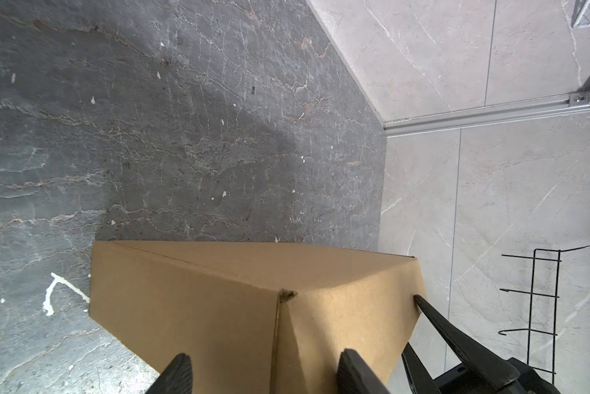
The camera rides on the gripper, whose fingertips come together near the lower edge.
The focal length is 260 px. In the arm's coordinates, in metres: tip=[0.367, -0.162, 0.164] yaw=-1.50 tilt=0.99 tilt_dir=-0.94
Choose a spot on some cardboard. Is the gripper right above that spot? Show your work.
Cardboard: at (264, 310)
Where the gripper would land: (265, 369)
Error right in the picture ≈ -0.006 m
Error up in the picture ≈ 0.024 m
Picture right, in the arm's axes = (cos(yaw), sin(yaw)) = (cos(-1.50), sin(-1.50)) = (0.071, -0.997)
Picture up, in the arm's axes = (-sin(yaw), cos(yaw)) = (0.997, 0.071)
Move = error right × picture right + error up × picture up = -0.006 × (0.071, -0.997) + 0.024 × (0.997, 0.071) = (0.024, 0.008) m
Goal = tip + move = (0.367, -0.162) + (0.024, 0.008) = (0.391, -0.154) m
Distance to move = √(0.024² + 0.008²) = 0.025 m
Lined up (within 0.02 m)? 0.025 ≥ 0.02, so no
